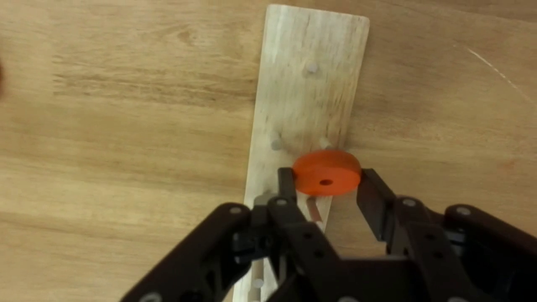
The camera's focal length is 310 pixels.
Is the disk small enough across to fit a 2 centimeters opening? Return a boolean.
false
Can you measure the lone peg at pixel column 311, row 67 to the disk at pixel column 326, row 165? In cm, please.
~6 centimeters
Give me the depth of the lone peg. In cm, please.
~17 centimeters
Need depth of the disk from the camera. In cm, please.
~16 centimeters
